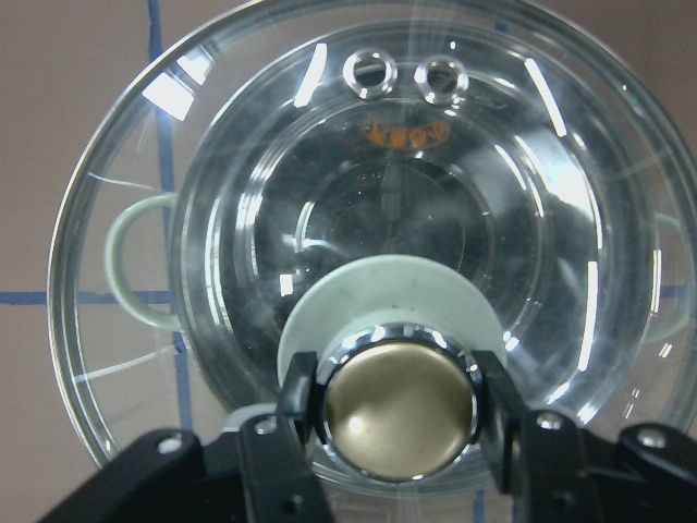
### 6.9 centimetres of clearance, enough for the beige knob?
Yes.

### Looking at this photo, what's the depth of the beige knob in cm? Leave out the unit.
13.0

